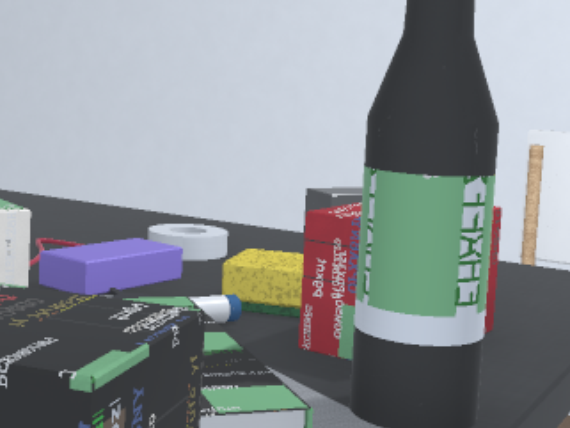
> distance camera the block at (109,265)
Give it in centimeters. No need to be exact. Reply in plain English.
Looks like 68 centimetres.
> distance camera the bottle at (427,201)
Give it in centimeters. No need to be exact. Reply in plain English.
Looks like 44 centimetres.
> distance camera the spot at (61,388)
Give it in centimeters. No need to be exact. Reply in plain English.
Looks like 21 centimetres.
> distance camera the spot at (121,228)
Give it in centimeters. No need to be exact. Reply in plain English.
Looks like 95 centimetres.
